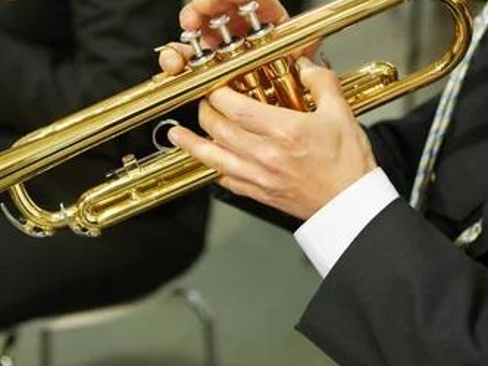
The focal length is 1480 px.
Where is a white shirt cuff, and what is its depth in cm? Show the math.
Pixel: (344, 219)
Opposite edges: (307, 256), (387, 177)
Apparent size = sqrt((387 - 307)^2 + (256 - 177)^2) = 112 px
Physical size: about 8.5 cm
Distance from the camera = focal length * physical size / apparent size = 1480 * 8.5 / 112 = 112.3 cm
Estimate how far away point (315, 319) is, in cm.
113.5
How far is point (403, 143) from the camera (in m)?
1.38
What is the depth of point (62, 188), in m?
1.34
